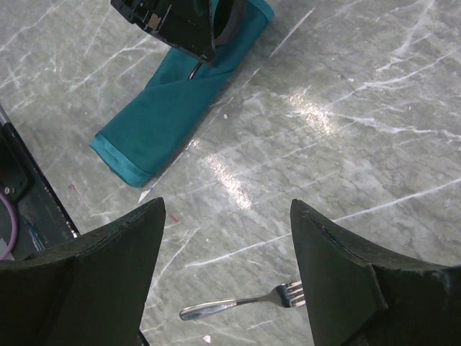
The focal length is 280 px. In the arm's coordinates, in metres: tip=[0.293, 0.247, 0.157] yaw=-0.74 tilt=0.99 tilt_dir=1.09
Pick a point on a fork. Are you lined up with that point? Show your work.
Fork: pixel (219, 306)
Where the gripper would land if it went straight down: (285, 198)
Offset right in the picture ≈ -0.073 m
Offset up in the picture ≈ -0.117 m
Picture right, in the arm's axes = (cos(yaw), sin(yaw)) = (cos(-0.74), sin(-0.74)) = (0.738, -0.674)
Picture up, in the arm's axes = (-sin(yaw), cos(yaw)) = (0.674, 0.738)
Move = offset right × picture right + offset up × picture up = -0.073 × (0.738, -0.674) + (-0.117) × (0.674, 0.738) = (-0.133, -0.037) m
Goal = tip + move = (0.293, 0.247) + (-0.133, -0.037) = (0.160, 0.210) m
Distance to move = √((-0.133)² + (-0.037)²) = 0.138 m
Lined up (within 0.02 m)? 0.138 ≥ 0.02, so no
